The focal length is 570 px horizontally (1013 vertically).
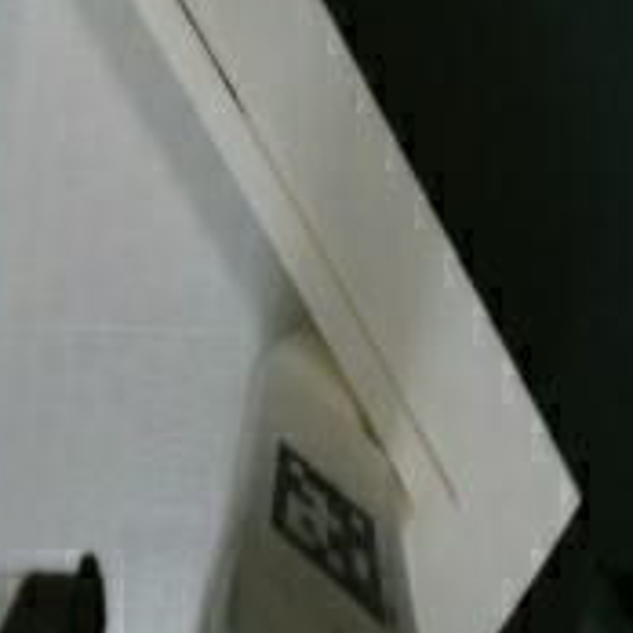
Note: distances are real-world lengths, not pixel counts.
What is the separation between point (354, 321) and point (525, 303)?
54 millimetres

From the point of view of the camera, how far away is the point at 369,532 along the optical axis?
0.104 m

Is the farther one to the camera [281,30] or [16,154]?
[16,154]

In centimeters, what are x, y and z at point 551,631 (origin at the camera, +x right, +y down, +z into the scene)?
(6.7, 5.1, 16.8)

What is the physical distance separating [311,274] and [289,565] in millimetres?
51

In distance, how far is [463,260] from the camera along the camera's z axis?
15.4cm

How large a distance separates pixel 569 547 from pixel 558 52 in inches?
3.02

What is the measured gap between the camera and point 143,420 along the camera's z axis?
0.515 ft

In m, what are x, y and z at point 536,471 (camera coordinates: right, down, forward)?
(0.051, 0.020, 0.134)

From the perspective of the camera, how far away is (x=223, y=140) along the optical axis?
0.123 m

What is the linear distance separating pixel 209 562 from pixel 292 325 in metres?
0.046

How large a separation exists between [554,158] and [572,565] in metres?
0.065

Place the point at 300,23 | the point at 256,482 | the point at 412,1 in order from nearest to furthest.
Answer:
the point at 256,482 → the point at 300,23 → the point at 412,1

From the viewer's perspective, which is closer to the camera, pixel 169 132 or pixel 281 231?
pixel 281 231

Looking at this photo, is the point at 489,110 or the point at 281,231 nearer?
the point at 281,231

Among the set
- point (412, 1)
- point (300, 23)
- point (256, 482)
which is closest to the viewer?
point (256, 482)

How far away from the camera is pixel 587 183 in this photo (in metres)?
0.151

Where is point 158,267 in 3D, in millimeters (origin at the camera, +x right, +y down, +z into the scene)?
(-42, -7, 152)

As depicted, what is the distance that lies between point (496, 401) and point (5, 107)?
128mm

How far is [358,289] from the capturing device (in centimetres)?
12.8

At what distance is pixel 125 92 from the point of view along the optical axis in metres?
0.145

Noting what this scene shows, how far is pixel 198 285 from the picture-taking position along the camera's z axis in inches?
6.00

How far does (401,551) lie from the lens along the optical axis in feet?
0.351
